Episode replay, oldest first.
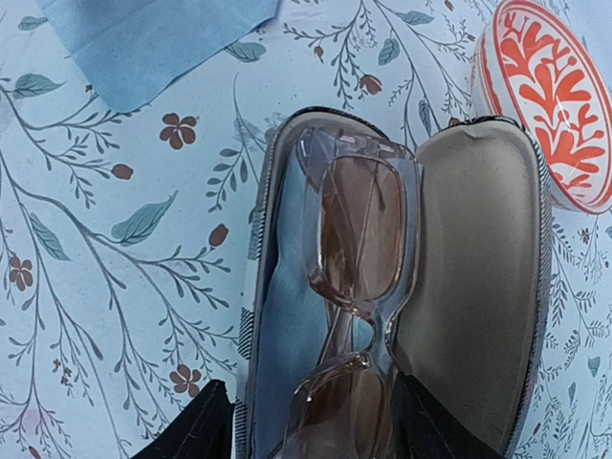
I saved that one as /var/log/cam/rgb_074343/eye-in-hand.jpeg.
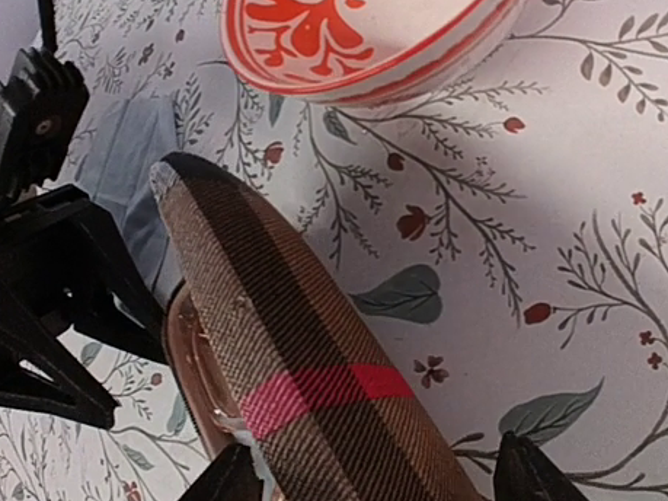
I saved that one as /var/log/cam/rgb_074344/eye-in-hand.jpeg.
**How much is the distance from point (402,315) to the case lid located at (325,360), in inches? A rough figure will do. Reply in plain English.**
Close to 3 in.

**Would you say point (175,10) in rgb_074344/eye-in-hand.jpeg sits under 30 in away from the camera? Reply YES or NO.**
YES

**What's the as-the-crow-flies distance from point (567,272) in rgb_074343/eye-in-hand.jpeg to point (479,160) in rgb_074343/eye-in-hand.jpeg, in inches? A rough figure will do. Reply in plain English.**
Straight line: 6 in.

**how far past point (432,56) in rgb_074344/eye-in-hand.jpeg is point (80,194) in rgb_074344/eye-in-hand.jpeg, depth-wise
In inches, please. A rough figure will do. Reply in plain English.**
Estimated 5 in.

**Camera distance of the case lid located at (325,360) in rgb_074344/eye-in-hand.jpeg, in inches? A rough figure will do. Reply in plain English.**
4 in or so.

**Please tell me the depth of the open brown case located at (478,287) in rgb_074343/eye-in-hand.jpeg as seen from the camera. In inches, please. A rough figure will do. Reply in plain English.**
I'd estimate 4 in.

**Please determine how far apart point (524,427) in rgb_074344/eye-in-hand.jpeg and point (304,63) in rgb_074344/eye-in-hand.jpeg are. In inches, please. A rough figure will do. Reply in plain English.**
I get 5 in.

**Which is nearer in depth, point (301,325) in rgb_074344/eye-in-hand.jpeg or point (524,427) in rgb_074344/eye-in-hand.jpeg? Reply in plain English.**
That would be point (301,325) in rgb_074344/eye-in-hand.jpeg.

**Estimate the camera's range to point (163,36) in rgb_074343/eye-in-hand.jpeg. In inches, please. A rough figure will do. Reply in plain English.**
I'd say 5 in.

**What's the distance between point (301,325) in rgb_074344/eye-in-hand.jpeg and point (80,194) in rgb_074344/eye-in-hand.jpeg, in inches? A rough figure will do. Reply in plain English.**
The distance is about 7 in.

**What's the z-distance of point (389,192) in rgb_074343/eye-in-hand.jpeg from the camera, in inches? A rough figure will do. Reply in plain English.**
Depth: 4 in.

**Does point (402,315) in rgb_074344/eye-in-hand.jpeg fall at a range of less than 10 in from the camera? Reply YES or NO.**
YES

